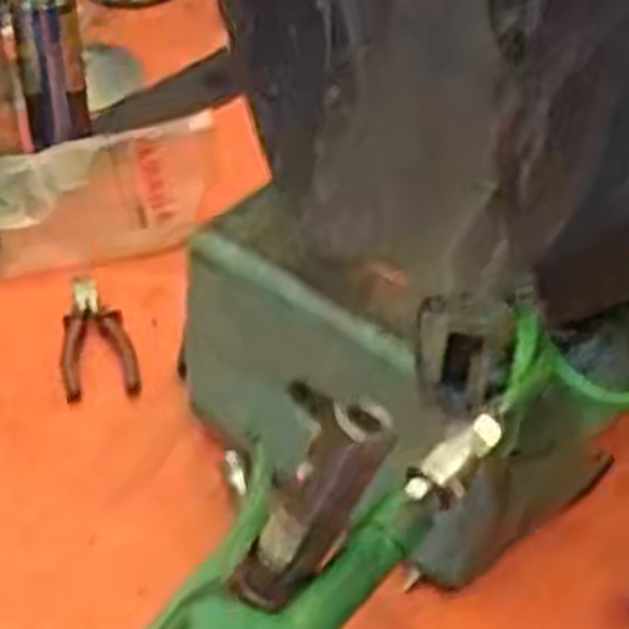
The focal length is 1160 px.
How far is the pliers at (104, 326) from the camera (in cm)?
100.1
